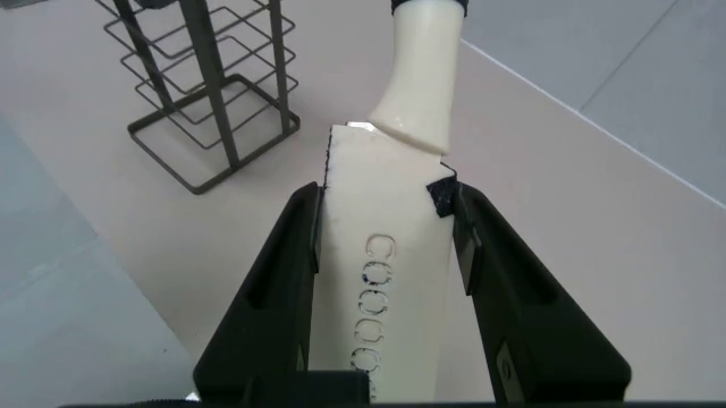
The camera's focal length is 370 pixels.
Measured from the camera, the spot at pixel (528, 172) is 41.1 cm away.
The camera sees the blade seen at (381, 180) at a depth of 11.5 cm.
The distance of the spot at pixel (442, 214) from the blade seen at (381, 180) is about 2.2 cm.
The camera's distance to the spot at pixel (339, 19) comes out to 51.1 cm.
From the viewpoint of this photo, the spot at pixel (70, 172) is 33.8 cm away.
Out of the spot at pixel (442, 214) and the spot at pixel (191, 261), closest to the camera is the spot at pixel (442, 214).
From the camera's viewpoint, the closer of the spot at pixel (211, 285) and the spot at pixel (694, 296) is the spot at pixel (211, 285).
